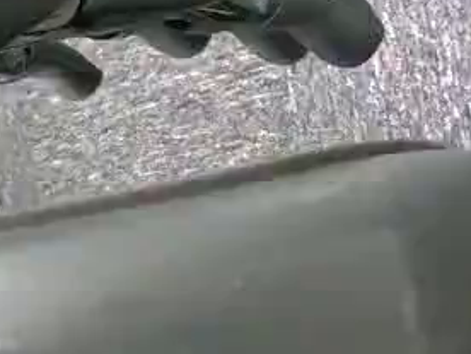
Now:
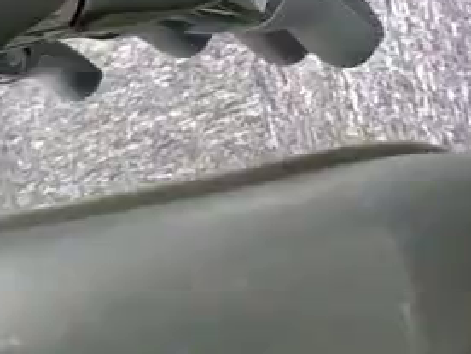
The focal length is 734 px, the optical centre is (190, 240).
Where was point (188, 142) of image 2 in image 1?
[206, 103]
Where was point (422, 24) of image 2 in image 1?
out of view
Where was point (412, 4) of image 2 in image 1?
out of view
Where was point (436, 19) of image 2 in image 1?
out of view
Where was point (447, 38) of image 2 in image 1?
out of view
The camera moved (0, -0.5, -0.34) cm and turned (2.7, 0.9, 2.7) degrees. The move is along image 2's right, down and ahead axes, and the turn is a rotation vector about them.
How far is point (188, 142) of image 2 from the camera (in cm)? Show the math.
Same point in image 1: (206, 103)
Lens distortion: small
With the camera's turn undone = (206, 103) rotated by (-2.7, -0.9, -2.7) degrees = (189, 138)
Parallax in y = 138 - 142 = -4 px, too small to triangulate
Depth ≈ 105.0 cm
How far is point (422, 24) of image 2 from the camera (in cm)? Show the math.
Same point in image 1: out of view, so can't triangulate
Depth ≈ 78.5 cm
